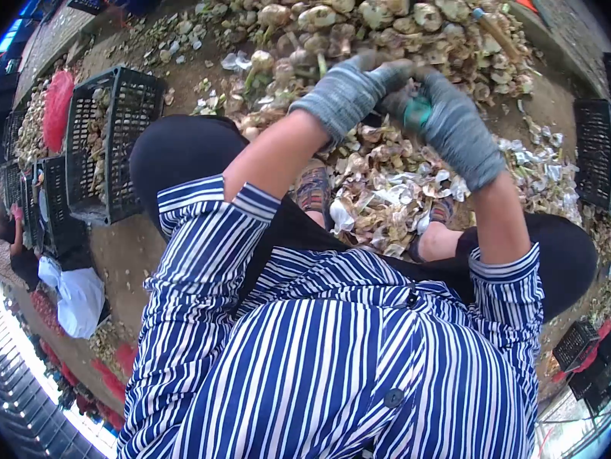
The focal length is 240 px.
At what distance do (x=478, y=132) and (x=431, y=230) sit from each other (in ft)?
1.269

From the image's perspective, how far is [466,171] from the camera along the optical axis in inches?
6.59

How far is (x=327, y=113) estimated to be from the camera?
0.175 metres

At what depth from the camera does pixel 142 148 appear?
20.4cm

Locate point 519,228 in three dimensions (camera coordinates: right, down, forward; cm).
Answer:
(20.7, -0.1, 15.6)

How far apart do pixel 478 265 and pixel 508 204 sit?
3.63 inches

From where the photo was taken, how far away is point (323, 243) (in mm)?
337

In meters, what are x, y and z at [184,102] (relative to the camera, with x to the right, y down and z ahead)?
(-0.376, -0.392, 0.579)

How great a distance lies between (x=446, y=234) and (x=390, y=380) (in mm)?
420

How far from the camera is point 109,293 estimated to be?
0.971 meters

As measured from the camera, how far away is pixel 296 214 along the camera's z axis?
0.335 m

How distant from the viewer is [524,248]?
0.161 metres

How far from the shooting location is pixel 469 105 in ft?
0.501

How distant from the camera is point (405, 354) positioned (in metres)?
0.134

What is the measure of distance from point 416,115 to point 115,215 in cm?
70.5

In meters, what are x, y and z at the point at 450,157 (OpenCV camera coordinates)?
(0.128, -0.064, 0.172)
